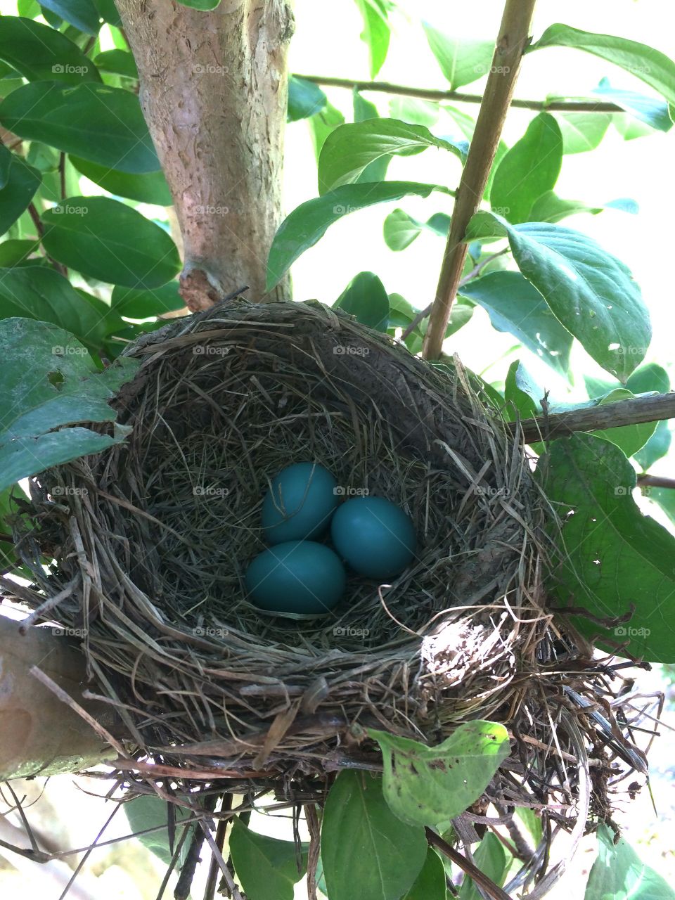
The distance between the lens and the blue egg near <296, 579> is 0.351 m.
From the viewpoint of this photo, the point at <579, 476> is 0.310 m away.
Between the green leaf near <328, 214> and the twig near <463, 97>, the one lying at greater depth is the twig.
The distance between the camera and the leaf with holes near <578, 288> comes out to 0.268 m.
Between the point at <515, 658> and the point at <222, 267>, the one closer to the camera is the point at <515, 658>.
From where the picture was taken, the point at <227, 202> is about 0.328 m away.
